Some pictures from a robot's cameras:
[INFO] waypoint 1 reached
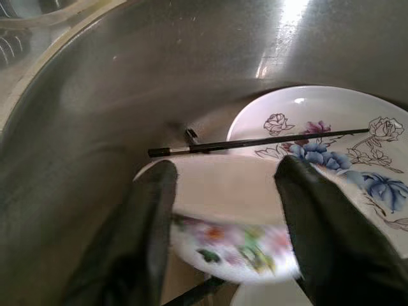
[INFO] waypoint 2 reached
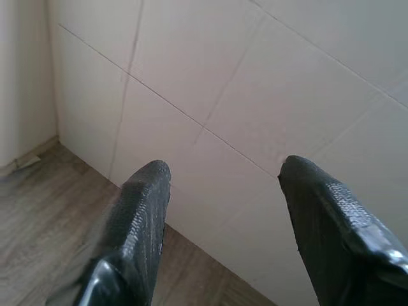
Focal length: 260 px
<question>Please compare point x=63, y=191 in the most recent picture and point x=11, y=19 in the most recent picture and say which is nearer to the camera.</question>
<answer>point x=11, y=19 in the most recent picture</answer>
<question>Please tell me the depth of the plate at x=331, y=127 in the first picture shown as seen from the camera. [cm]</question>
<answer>approx. 27.4 centimeters</answer>
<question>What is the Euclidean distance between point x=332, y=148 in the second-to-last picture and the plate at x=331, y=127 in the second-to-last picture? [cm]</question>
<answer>approx. 2.3 centimeters</answer>
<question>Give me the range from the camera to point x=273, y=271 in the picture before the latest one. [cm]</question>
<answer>approx. 13.5 centimeters</answer>
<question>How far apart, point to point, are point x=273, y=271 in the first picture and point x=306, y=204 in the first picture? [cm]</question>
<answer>approx. 7.7 centimeters</answer>
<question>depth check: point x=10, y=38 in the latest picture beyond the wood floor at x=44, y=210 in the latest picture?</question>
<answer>no</answer>
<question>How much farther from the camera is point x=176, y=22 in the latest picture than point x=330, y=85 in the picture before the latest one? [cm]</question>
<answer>12.5 centimeters</answer>
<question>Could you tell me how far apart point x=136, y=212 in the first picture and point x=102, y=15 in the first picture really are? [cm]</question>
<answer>approx. 15.7 centimeters</answer>
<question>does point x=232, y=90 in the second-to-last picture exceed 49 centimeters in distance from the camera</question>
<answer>no</answer>
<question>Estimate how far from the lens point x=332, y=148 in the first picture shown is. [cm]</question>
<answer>approx. 26.6 centimeters</answer>
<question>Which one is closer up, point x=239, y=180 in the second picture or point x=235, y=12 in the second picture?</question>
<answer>point x=235, y=12 in the second picture</answer>
